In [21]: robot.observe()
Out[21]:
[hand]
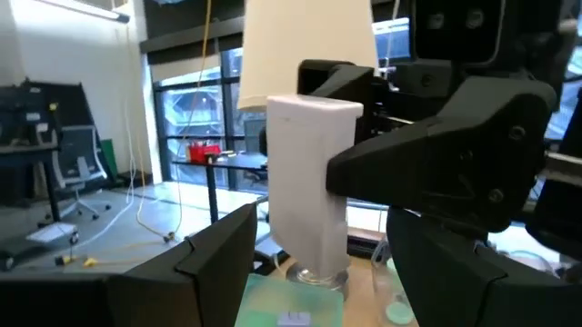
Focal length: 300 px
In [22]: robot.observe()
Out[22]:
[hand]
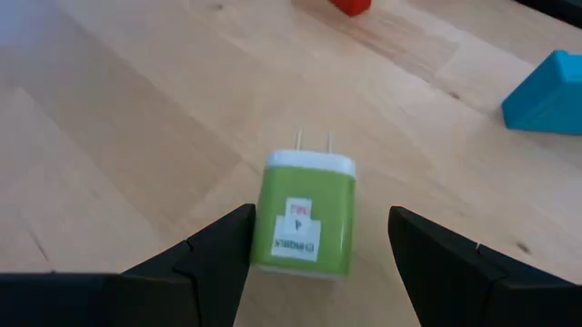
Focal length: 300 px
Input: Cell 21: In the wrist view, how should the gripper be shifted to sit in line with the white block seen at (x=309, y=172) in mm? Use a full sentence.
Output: Aligning the claw with the white block seen at (x=309, y=172) in the gripper's own frame takes 5 millimetres to the left and 19 millimetres up.
